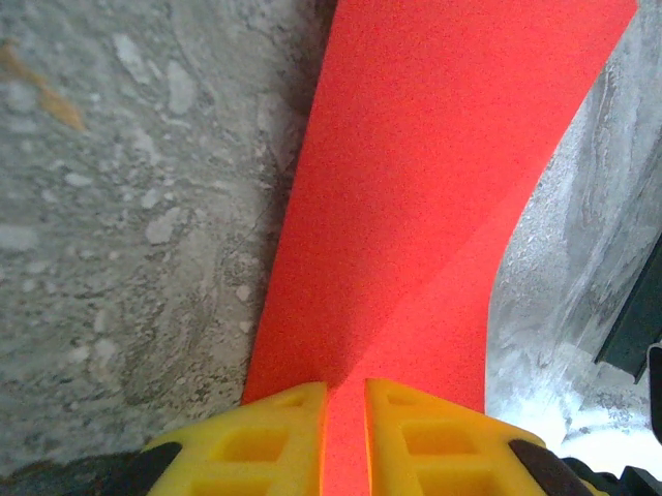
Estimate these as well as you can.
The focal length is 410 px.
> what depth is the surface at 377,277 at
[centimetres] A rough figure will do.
~9 centimetres
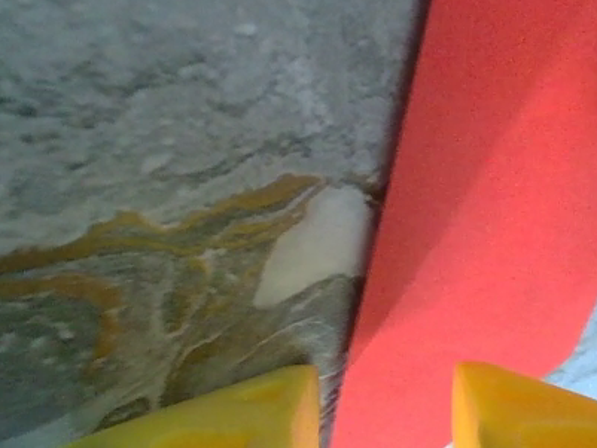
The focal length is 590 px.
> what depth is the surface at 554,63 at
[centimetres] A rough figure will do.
~9 centimetres
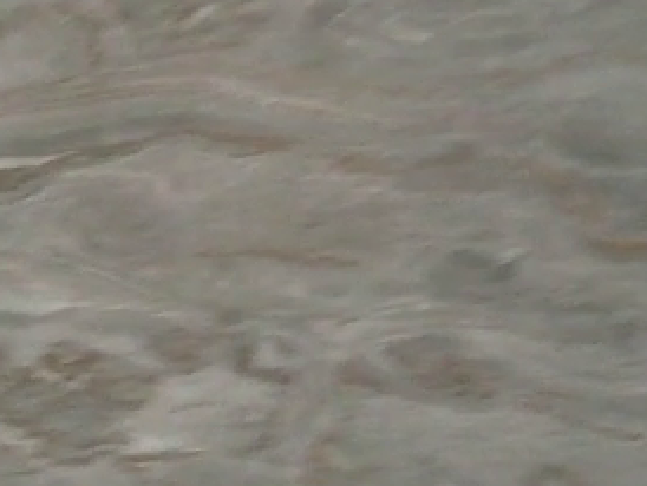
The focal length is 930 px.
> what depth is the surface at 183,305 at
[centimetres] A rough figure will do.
~36 centimetres
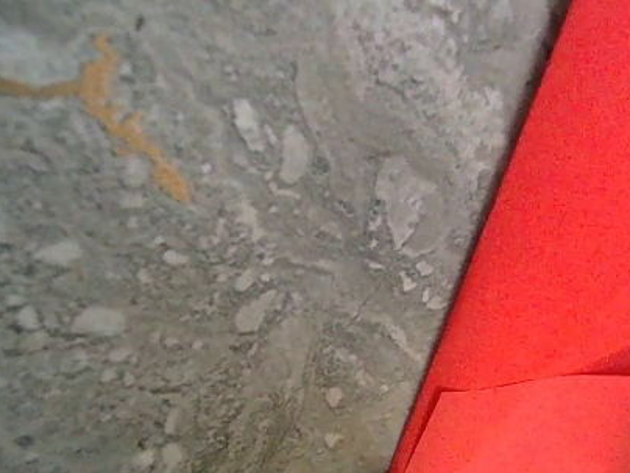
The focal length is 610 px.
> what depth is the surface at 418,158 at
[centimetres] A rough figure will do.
~7 centimetres
